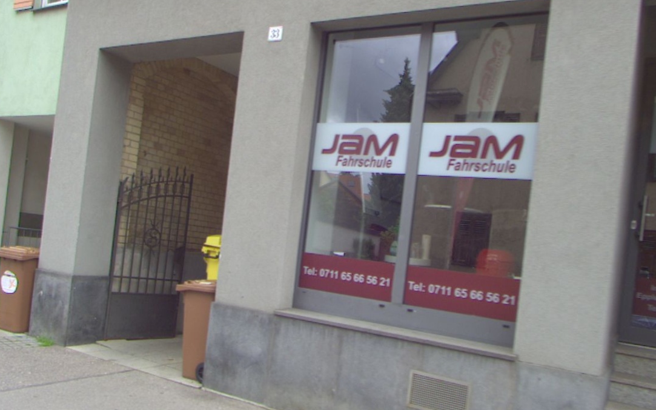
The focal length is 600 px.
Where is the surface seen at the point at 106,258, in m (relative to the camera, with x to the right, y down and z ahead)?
(-2.53, 0.59, 6.73)

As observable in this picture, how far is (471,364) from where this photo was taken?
4148mm

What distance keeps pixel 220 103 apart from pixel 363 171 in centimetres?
422

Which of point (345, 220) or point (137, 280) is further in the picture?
point (137, 280)

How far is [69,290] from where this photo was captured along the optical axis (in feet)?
20.7

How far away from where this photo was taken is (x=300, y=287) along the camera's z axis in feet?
17.1

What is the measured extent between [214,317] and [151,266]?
7.72ft

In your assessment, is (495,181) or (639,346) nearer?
(495,181)

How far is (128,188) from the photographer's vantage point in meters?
7.07

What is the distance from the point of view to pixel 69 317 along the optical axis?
6319mm

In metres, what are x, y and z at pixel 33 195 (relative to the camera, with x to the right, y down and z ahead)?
(-5.32, -0.16, 10.68)

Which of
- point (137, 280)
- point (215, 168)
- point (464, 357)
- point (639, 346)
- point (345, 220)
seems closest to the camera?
point (464, 357)

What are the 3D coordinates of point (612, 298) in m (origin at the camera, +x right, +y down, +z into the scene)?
(1.84, 0.59, 3.88)

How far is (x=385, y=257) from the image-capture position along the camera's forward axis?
22.0 feet

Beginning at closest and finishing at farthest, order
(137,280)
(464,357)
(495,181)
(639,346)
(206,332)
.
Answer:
(464,357) → (495,181) → (639,346) → (206,332) → (137,280)

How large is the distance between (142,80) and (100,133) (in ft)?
3.00

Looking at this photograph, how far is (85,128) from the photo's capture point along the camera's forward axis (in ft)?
21.3

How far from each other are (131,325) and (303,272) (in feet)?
9.51

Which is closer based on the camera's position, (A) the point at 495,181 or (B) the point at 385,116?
(A) the point at 495,181

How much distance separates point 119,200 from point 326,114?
2.86 metres

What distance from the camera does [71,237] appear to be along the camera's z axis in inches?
254

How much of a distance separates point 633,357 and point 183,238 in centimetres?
562

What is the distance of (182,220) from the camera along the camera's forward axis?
7.95 meters
